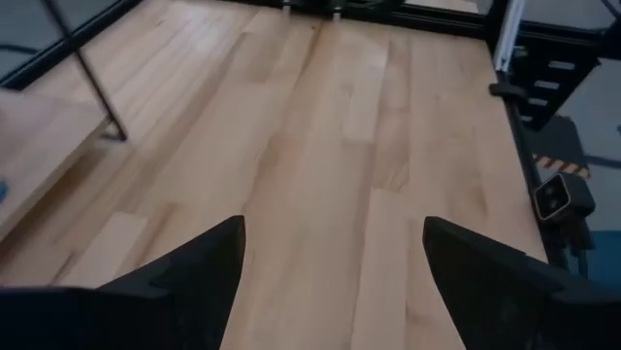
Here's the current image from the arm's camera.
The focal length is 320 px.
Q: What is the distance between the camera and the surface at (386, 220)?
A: 14.2 inches.
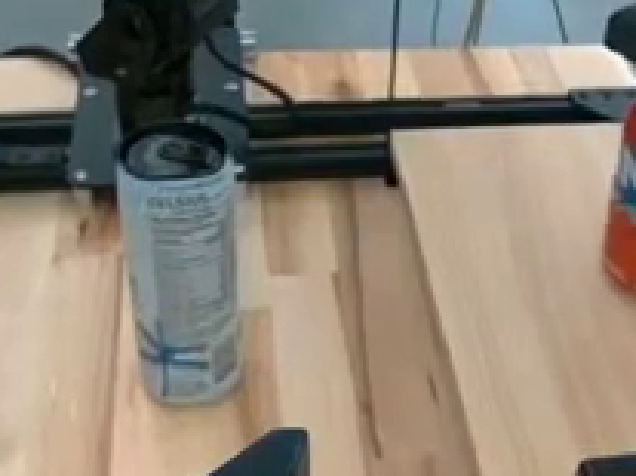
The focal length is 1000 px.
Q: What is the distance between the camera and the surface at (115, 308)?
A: 25.1 inches.
